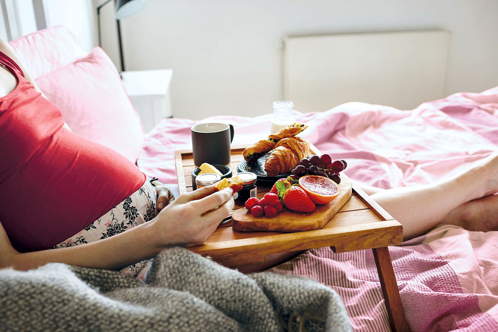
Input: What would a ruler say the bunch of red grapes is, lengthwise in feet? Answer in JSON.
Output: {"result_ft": 0.4}
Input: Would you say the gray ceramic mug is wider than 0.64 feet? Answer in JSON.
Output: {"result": false}
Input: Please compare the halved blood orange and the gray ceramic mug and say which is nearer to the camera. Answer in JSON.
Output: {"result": "halved blood orange"}
